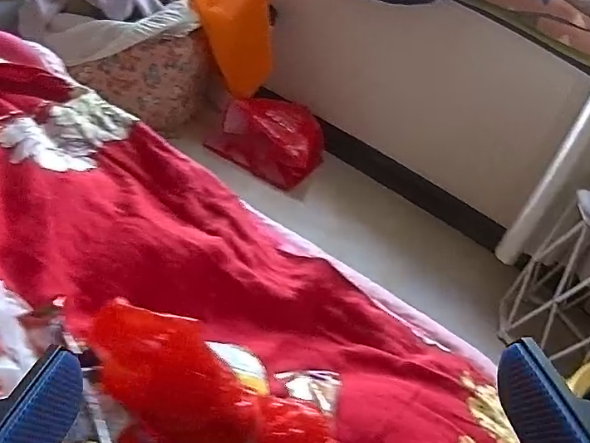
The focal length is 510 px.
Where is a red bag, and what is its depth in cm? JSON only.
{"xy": [276, 139], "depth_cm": 145.2}
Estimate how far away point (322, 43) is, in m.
1.57
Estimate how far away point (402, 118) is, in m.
1.54
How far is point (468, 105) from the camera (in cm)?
140.8
